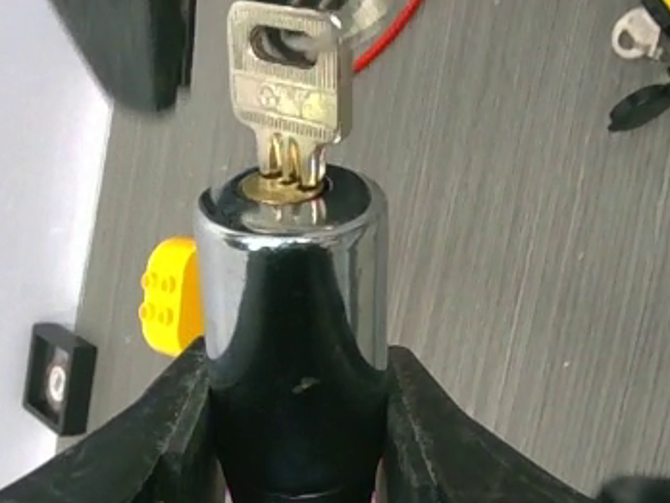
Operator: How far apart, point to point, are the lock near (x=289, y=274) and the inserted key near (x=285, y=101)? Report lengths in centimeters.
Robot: 2.1 cm
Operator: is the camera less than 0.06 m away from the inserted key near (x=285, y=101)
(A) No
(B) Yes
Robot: A
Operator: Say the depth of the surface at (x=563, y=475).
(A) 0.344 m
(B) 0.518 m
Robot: A
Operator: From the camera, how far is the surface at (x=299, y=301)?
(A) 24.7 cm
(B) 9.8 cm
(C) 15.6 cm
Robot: B
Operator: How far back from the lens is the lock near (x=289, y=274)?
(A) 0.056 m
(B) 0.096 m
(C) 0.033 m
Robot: B
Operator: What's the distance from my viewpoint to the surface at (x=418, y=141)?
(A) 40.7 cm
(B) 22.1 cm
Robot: A
